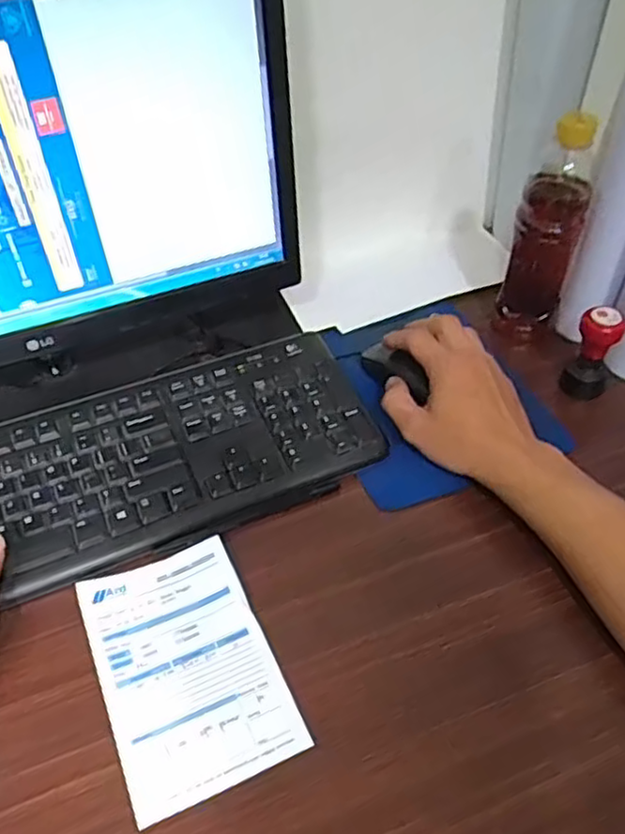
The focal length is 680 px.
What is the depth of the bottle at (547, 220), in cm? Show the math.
Opposite edges: (583, 110), (518, 330)
Physical size ~ 19.4 cm
Apparent size = sqrt((583 - 518)**2 + (330 - 110)**2) = 229 px
Depth = focal length * physical size / apparent size = 680 * 19.4 / 229 = 57.6 cm
